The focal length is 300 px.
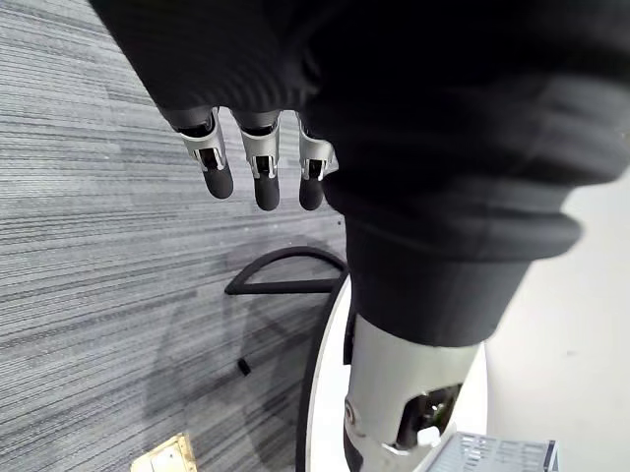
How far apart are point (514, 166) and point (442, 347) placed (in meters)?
0.040

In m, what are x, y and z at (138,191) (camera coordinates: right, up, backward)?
(-0.369, 0.111, -0.595)

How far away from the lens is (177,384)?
0.618 metres

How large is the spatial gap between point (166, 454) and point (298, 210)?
65.4 centimetres

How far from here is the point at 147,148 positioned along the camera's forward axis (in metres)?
0.614

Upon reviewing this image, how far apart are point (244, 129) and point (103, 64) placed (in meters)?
0.650

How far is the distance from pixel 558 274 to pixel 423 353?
0.968 m

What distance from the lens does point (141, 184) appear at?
600 mm

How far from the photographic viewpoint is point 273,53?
0.203ft

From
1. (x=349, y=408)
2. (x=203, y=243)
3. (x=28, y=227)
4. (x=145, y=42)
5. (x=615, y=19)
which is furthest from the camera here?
(x=203, y=243)

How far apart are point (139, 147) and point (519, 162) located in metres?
0.711

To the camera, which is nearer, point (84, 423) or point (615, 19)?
point (615, 19)

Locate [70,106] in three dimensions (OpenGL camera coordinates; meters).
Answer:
(-0.450, 0.250, -0.527)

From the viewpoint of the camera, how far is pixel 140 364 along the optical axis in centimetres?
57.2

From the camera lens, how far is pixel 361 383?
81 mm

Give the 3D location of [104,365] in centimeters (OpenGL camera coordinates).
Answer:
(-38.9, -21.1, -53.2)

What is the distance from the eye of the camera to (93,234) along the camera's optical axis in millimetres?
536

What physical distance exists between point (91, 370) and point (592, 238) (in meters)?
1.130

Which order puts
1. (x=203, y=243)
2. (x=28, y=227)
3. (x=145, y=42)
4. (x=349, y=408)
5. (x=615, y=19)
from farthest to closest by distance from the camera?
(x=203, y=243) > (x=28, y=227) > (x=349, y=408) > (x=145, y=42) > (x=615, y=19)

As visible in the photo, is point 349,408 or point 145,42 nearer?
point 145,42

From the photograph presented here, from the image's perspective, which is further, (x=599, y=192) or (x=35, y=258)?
(x=599, y=192)

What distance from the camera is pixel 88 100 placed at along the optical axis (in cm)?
54.7

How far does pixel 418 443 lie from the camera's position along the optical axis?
0.082 metres
